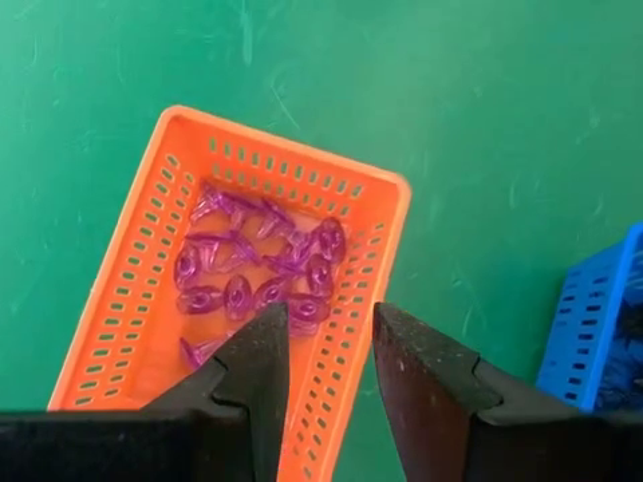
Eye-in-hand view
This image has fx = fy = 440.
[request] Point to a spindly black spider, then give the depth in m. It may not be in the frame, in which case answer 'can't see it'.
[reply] can't see it
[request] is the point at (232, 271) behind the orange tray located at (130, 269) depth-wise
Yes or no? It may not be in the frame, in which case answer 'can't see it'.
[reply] yes
